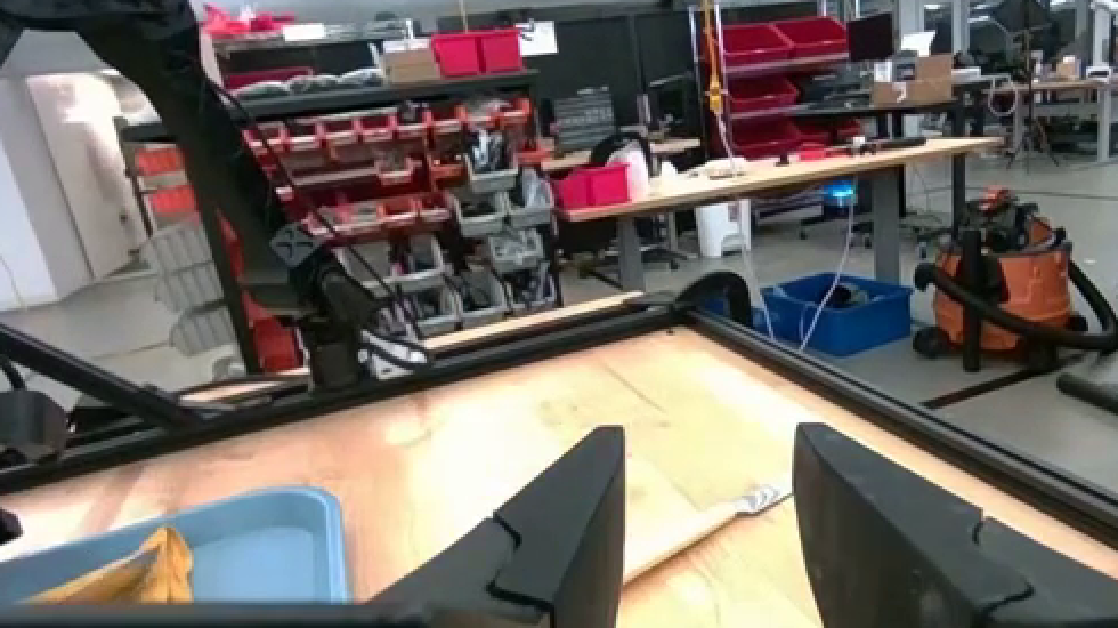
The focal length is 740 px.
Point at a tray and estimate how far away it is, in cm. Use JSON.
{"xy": [263, 537], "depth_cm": 49.7}
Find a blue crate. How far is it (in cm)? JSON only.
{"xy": [852, 329], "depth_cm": 288.1}
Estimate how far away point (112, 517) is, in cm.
55.8
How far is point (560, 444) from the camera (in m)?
0.583
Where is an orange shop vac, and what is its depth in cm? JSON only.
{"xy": [1005, 268], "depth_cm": 239.9}
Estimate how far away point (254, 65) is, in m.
2.748
